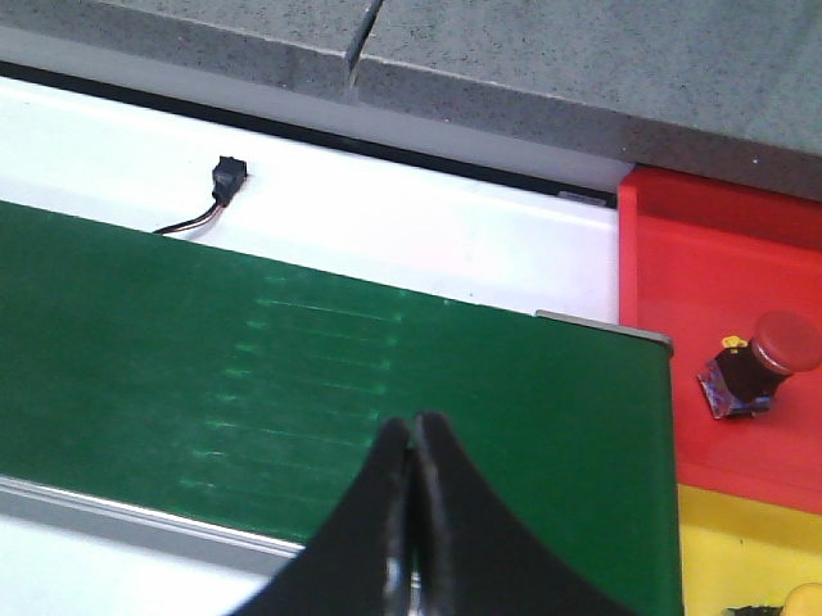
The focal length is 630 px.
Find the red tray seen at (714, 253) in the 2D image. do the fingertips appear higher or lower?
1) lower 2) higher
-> 1
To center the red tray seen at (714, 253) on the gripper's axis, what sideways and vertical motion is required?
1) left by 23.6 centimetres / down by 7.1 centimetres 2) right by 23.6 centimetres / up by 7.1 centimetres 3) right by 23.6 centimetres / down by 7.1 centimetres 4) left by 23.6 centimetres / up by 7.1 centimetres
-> 3
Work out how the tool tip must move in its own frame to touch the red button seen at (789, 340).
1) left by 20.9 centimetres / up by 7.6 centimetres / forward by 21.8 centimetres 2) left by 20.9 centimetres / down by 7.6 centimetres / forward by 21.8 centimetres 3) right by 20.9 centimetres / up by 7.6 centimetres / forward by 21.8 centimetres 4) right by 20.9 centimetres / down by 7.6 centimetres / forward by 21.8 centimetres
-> 4
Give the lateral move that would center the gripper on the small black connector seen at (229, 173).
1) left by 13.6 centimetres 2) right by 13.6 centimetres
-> 1
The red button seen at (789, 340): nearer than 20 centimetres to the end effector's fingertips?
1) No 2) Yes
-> 1
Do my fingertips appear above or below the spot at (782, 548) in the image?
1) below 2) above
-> 2
